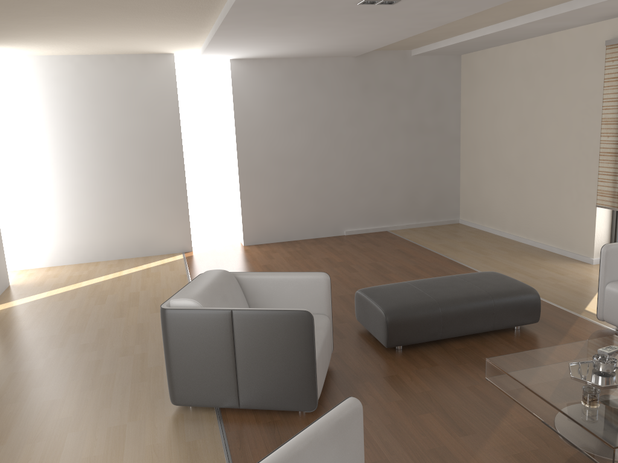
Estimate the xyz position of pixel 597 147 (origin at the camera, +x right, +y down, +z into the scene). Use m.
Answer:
(3.01, -0.88, 5.60)

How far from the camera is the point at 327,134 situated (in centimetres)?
752

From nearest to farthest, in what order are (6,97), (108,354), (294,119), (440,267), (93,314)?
(108,354)
(93,314)
(440,267)
(6,97)
(294,119)

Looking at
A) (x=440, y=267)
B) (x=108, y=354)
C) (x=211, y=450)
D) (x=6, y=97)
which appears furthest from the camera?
(x=6, y=97)

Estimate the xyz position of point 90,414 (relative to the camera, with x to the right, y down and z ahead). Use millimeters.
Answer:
(-1315, 1104, 3226)

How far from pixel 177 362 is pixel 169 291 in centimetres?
257

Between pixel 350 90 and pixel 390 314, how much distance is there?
14.8 feet

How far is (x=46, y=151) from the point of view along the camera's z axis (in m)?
6.60

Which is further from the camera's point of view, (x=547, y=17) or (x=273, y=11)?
(x=547, y=17)

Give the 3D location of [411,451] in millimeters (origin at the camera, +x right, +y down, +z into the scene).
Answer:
(520, 1119, 2721)

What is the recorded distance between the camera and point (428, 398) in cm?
322

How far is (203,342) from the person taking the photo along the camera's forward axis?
305cm

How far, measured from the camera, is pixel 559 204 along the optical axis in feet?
20.4

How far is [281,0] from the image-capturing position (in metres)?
3.76

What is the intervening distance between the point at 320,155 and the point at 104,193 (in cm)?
293

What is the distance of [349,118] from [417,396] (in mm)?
5051

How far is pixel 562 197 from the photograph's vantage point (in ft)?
20.2

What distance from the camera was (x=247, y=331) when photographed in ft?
9.82

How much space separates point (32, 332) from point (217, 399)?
93.5 inches

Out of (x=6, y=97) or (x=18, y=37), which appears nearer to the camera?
(x=18, y=37)

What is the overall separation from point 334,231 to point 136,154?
2.92m

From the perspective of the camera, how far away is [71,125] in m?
6.62

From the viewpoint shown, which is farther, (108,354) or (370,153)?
(370,153)
